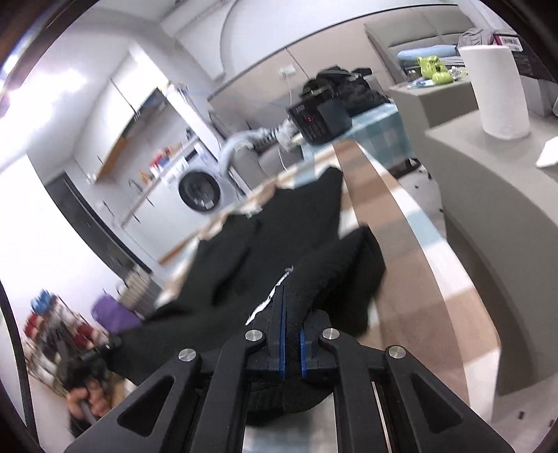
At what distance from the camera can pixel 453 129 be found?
0.223 m

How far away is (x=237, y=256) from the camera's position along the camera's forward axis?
1.350 feet

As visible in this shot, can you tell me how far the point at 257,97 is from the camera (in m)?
2.192

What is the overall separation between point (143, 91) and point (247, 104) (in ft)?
4.342

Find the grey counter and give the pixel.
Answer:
(488,195)

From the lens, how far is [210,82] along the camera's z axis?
203.7 centimetres

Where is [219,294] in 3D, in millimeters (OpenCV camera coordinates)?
(-118, 95, 351)

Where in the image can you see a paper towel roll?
(499,91)

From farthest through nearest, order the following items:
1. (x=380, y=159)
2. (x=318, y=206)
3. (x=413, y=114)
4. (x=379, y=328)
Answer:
(x=380, y=159), (x=413, y=114), (x=318, y=206), (x=379, y=328)

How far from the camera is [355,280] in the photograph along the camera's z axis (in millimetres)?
199

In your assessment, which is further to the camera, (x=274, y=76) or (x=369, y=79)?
(x=274, y=76)

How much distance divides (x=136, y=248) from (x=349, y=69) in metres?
3.970

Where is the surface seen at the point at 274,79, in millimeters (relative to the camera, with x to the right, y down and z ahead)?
(-158, -1959, 2073)

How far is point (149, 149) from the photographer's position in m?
2.357

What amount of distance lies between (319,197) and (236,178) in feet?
6.295

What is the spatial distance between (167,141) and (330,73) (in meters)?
2.164

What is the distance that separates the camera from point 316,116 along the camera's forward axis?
922 mm

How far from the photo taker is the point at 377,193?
0.324 metres

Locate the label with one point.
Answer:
[270, 296]

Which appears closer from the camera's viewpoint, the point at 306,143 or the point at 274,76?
the point at 306,143
